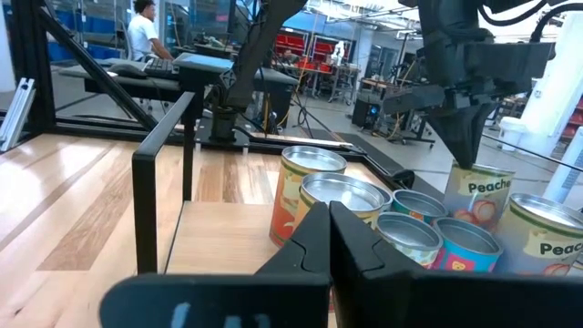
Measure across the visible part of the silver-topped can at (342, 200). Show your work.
Real size ~ 6.7 cm
Edges: (300, 199), (384, 201)
Apparent size = sqrt((384 - 300)**2 + (201 - 199)**2) = 84 px
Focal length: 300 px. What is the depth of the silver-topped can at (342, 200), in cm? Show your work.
Distance from the camera = focal length * real size / apparent size = 300 * 6.7 / 84 = 23.9 cm
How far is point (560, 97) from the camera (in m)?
3.616
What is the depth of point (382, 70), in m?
4.411
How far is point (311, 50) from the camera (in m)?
4.407
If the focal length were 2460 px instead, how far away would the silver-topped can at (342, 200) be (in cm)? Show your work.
Distance from the camera = focal length * real size / apparent size = 2460 * 6.7 / 84 = 196.2 cm
